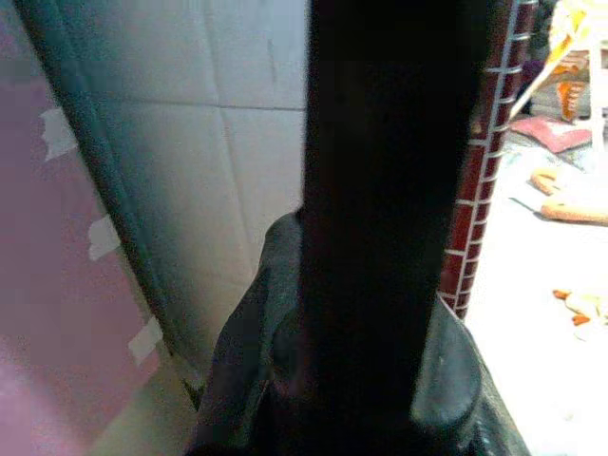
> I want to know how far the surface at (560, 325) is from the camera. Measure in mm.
948
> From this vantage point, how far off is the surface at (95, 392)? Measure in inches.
15.3
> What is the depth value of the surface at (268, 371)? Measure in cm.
6.1
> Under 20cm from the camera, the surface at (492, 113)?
no
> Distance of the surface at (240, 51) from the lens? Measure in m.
0.330
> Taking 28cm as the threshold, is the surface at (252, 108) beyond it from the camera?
yes
